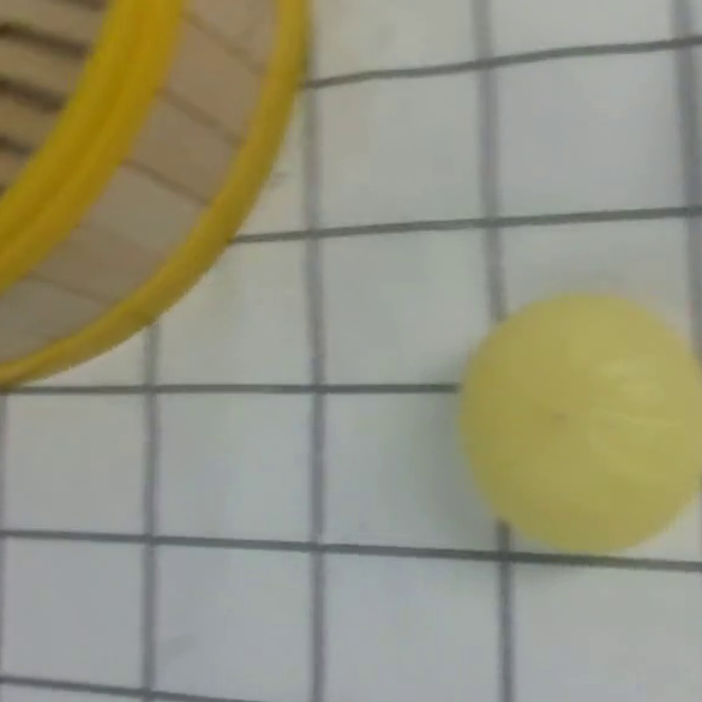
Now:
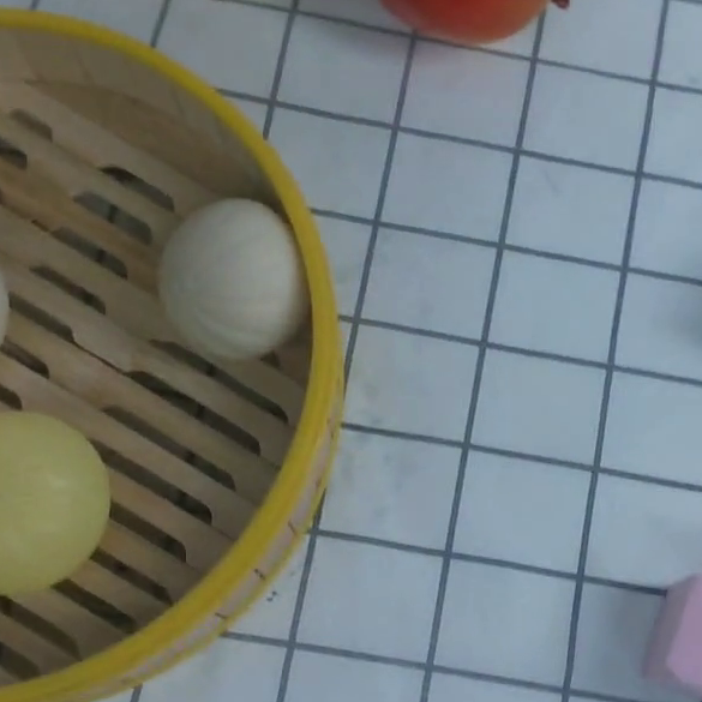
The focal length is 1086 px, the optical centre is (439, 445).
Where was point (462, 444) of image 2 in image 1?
out of view
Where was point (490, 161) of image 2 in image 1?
out of view
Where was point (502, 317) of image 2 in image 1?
out of view
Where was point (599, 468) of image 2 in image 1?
out of view
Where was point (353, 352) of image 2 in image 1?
out of view
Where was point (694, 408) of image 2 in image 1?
out of view
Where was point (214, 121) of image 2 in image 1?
out of view
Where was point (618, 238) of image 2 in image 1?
out of view
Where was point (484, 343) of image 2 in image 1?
out of view
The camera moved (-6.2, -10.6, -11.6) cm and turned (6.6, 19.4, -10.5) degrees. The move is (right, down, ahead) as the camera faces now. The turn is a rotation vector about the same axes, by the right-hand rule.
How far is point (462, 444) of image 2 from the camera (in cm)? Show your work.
Match in image 1: out of view, so can't triangulate
Estimated depth ≈ 39.6 cm
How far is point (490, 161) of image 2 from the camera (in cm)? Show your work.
Match in image 1: out of view, so can't triangulate
Estimated depth ≈ 42.2 cm
